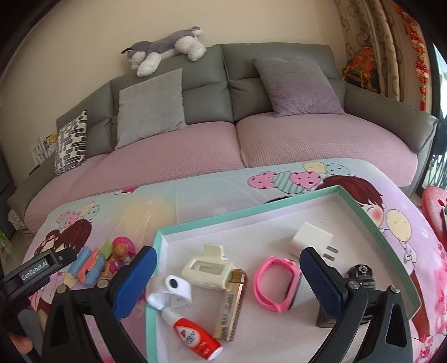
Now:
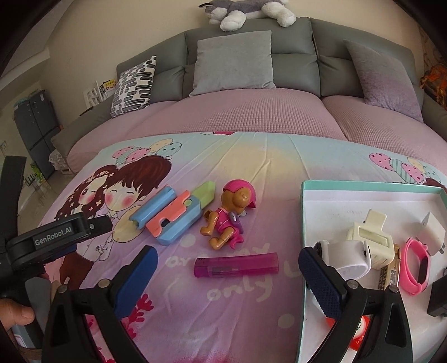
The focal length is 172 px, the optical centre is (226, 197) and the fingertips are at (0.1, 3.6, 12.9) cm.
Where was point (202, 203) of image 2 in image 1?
[105, 256]
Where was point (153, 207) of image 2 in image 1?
[78, 262]
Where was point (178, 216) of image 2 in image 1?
[92, 267]
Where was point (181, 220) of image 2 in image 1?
[94, 269]
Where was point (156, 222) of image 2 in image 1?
[82, 272]
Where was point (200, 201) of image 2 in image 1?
[104, 254]
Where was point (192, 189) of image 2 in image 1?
[101, 246]
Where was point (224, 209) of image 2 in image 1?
[113, 259]
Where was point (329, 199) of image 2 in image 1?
[187, 237]
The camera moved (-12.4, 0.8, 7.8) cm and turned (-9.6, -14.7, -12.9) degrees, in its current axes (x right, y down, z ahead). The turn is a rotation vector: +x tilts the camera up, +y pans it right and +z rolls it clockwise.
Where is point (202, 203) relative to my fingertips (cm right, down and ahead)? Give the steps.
In image 1: (105, 256)
Lens distortion: too large to triangulate
Depth by eye ≈ 20.6 cm
Right of the camera = (x - centre x) × depth / focal length = (202 - 226) × 20.6 / 172 = -2.9 cm
Down from the camera = (y - centre y) × depth / focal length = (203 - 197) × 20.6 / 172 = 0.7 cm
Offset = (right, down, depth) - fingertips = (-2.9, 0.7, 20.6) - (0.1, 3.6, 12.9) = (-3.0, -2.9, 7.7) cm
Between the fingers? no
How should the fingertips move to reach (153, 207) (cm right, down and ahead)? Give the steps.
In image 1: (78, 262)
Lens distortion: too large to triangulate
Depth by eye ≈ 19.4 cm
Right of the camera ≈ -8.9 cm
Down from the camera ≈ 1.2 cm
Offset = (right, down, depth) - fingertips = (-8.9, 1.2, 19.4) - (0.1, 3.6, 12.9) = (-9.0, -2.4, 6.5) cm
Between the fingers? no
